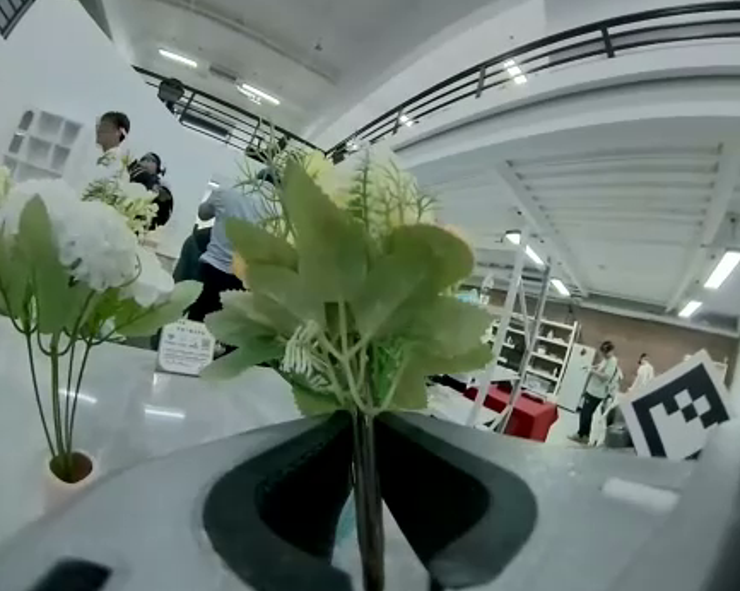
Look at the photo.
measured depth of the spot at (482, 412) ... 1.8 meters
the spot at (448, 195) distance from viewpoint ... 3.2 meters
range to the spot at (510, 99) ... 1.5 meters
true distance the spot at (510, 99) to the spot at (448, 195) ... 1.8 meters
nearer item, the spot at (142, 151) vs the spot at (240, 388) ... The spot at (240, 388)
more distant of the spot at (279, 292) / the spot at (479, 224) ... The spot at (479, 224)
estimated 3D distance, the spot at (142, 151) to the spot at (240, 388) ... 3.5 meters
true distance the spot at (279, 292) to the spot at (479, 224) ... 4.2 meters
